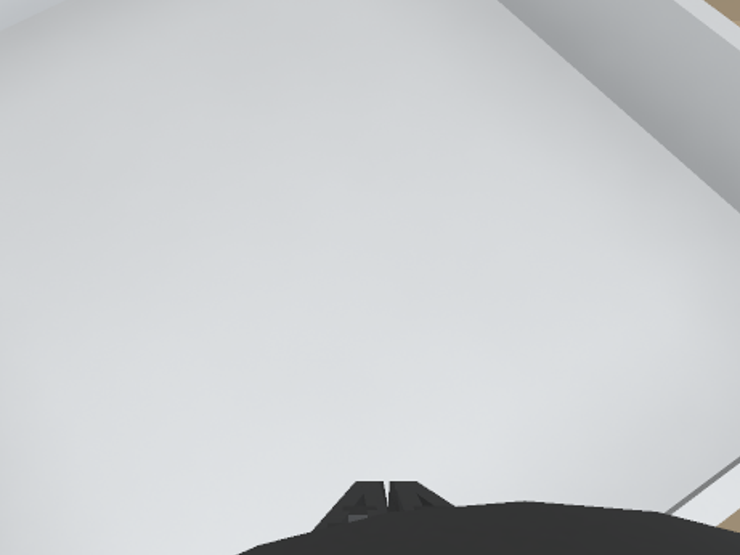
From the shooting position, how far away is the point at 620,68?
220mm

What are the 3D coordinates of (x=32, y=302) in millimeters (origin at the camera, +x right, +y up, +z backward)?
(-93, -7, -201)

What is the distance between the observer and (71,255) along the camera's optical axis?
0.208 meters

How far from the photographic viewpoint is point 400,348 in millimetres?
191

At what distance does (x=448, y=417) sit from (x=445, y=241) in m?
0.051

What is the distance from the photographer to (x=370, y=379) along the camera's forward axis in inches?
7.36

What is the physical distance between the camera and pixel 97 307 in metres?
0.200

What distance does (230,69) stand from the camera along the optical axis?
0.793 ft

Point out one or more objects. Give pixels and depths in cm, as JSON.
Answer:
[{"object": "tray", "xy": [288, 262], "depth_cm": 20.5}]

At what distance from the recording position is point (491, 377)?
0.611 ft

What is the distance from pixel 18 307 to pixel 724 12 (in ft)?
0.779

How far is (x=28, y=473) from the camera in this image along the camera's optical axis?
6.96 inches

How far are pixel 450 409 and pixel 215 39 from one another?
0.148 metres

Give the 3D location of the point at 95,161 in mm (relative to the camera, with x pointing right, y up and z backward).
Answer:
(-84, 35, -225)
